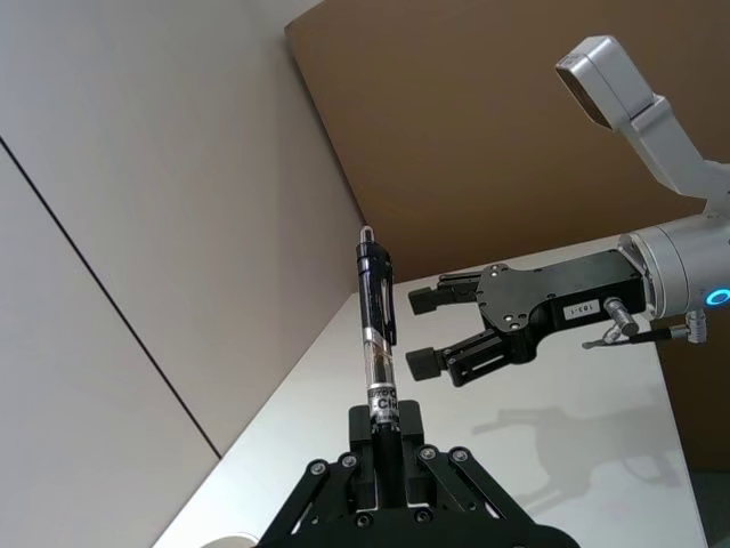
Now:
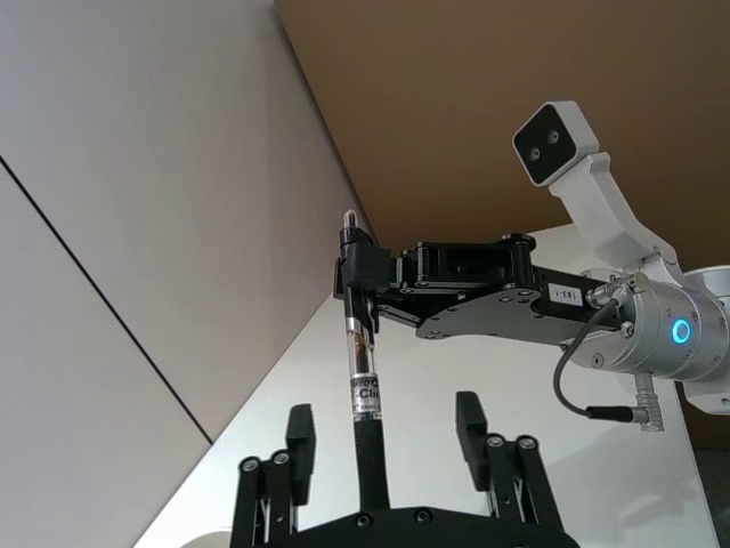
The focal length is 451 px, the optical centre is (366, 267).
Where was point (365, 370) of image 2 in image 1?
moved
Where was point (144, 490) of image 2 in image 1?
[155, 502]
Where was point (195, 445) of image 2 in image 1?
[204, 459]
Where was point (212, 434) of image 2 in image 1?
[221, 449]
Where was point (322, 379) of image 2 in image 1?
[329, 394]
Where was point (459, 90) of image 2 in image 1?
[462, 114]
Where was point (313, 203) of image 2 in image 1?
[321, 223]
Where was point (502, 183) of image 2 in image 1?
[505, 202]
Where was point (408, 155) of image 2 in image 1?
[414, 176]
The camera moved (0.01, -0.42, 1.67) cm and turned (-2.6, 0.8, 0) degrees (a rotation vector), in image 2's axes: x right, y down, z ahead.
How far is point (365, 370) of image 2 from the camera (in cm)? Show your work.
In image 1: it moved, so can't triangulate
Depth by eye ≈ 17.9 cm
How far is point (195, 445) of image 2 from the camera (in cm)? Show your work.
In image 1: (204, 459)
Lens distortion: small
Corrected for the turn = (204, 459) rotated by (2.6, -0.8, 0) degrees = (200, 436)
Parallax in y = 436 - 445 = -9 px, too small to triangulate
Depth by eye ≈ 52.6 cm
